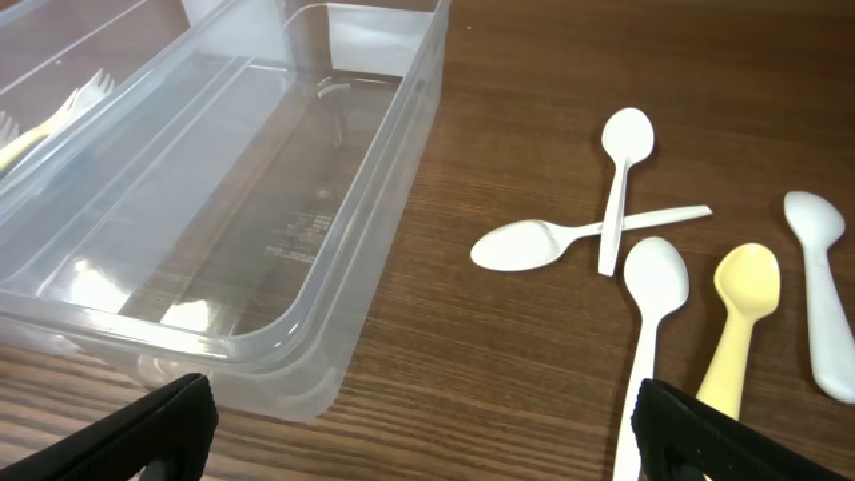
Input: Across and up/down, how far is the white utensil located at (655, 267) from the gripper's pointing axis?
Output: right: 13.6 cm, down: 5.0 cm
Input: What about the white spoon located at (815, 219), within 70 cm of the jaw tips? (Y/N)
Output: Y
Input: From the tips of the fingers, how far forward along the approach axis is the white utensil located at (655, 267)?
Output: about 15.4 cm
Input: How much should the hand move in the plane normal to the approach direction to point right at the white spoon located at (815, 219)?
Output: right: 24.8 cm, down: 3.1 cm
